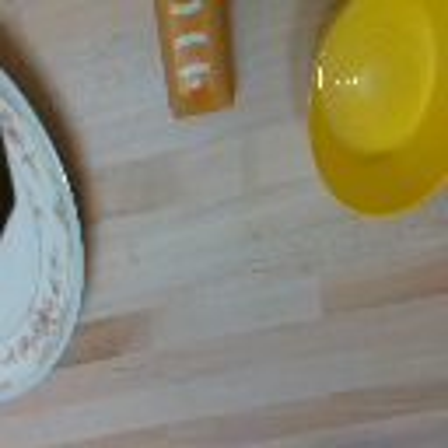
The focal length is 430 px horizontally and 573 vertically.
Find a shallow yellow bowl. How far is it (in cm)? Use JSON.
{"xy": [383, 103], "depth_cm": 32.7}
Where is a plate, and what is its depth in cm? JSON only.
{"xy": [36, 264], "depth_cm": 37.1}
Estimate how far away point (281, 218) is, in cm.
35.2
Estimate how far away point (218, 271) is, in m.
0.368
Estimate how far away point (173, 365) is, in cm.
39.8
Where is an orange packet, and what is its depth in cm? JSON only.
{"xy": [194, 57], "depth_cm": 29.6}
